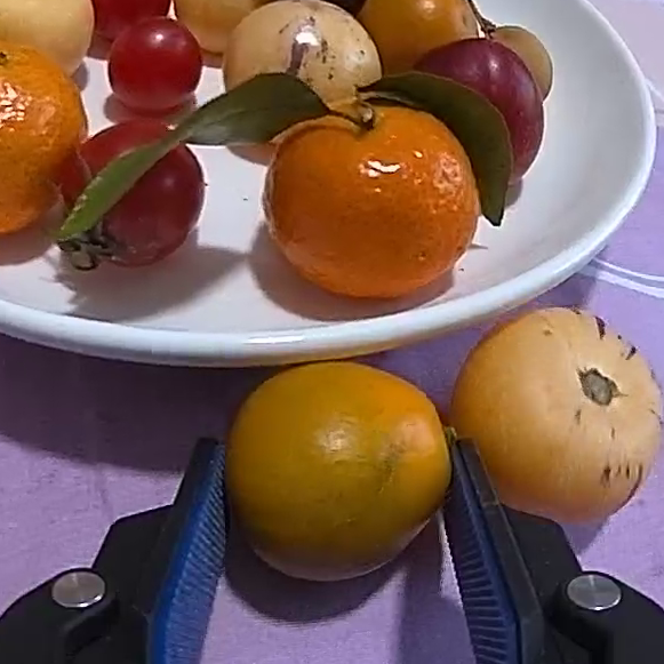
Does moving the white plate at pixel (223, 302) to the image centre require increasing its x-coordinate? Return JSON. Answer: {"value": "yes"}
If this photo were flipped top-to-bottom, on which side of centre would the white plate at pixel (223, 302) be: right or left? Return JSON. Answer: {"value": "left"}
